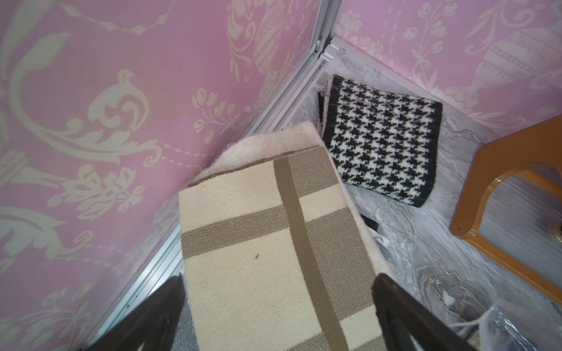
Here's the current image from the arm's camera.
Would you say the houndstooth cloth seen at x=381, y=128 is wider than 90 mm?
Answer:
Yep.
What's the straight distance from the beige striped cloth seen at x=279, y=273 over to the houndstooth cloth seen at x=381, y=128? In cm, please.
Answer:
27.6 cm.
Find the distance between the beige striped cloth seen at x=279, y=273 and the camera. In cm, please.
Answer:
24.4 cm.
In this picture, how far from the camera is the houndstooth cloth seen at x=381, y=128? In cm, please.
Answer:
34.1 cm.
